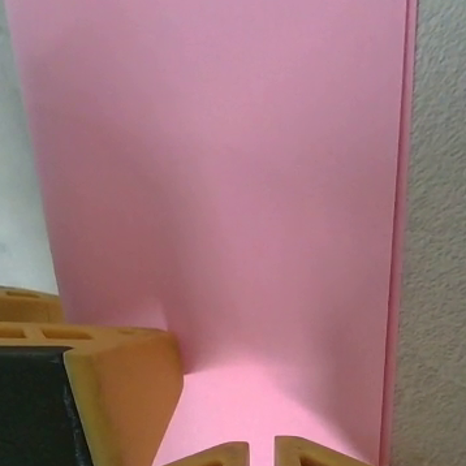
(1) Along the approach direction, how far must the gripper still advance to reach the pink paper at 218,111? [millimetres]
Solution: 29 mm or so.
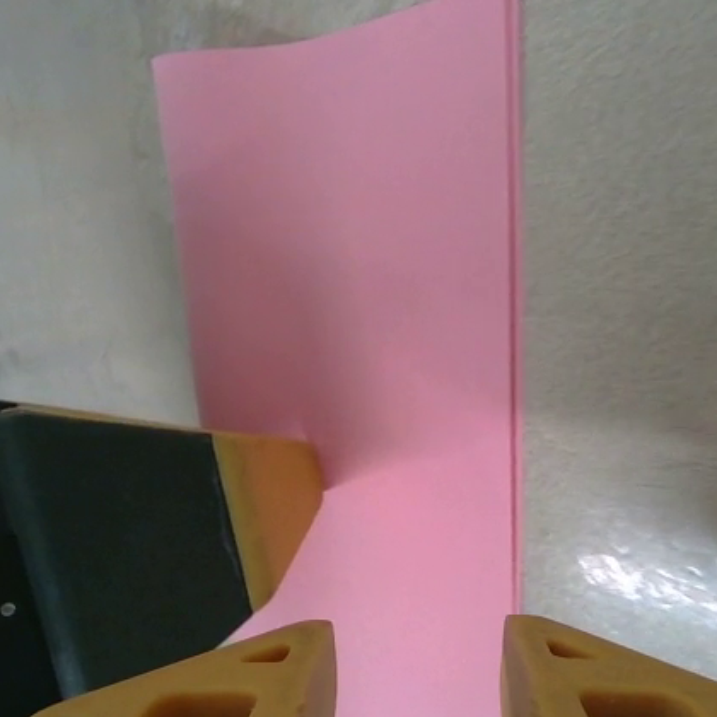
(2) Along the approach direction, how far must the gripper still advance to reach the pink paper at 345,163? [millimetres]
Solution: 75 mm or so.
